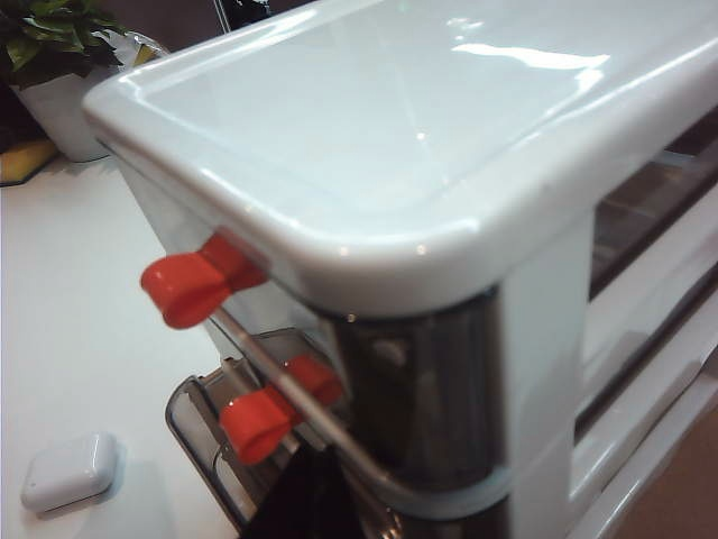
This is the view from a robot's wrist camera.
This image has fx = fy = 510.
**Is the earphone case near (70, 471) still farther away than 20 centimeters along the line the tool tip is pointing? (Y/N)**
N

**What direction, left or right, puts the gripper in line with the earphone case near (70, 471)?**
left

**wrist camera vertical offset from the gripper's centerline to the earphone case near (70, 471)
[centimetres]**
down: 19.8 centimeters

